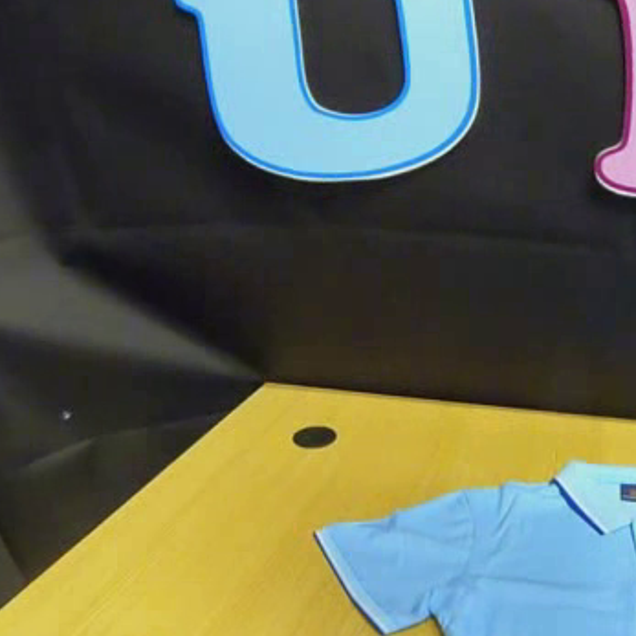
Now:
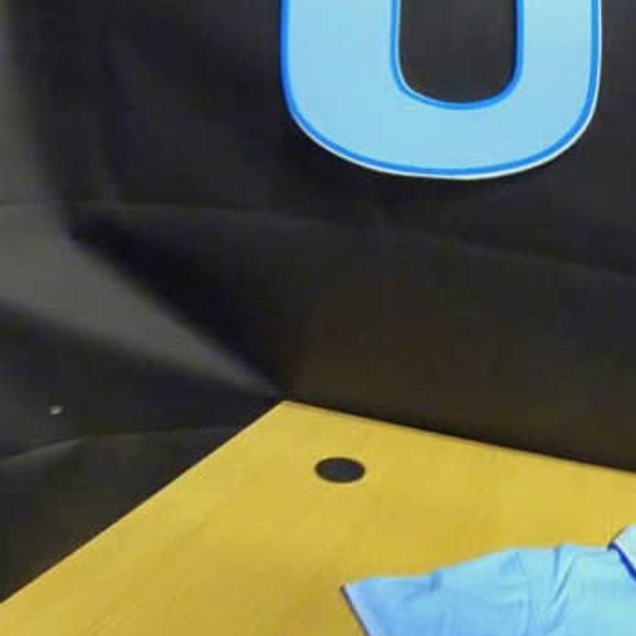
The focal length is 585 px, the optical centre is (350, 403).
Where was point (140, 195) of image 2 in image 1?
[110, 221]
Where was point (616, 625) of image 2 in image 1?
[553, 550]
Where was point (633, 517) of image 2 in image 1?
[575, 454]
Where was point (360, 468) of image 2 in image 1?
[331, 434]
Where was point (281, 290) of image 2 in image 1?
[243, 289]
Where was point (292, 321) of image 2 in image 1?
[260, 314]
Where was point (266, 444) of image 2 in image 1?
[250, 423]
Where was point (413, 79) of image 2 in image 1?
[321, 97]
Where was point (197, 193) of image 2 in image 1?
[158, 214]
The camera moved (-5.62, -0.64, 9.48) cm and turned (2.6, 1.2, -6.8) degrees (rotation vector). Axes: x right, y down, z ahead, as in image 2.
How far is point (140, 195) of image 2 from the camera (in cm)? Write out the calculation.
Match in image 1: (110, 221)
Lens distortion: too large to triangulate
Estimated depth ≈ 59.2 cm
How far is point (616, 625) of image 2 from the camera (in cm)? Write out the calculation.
Match in image 1: (553, 550)
Lens distortion: too large to triangulate
Estimated depth ≈ 40.1 cm
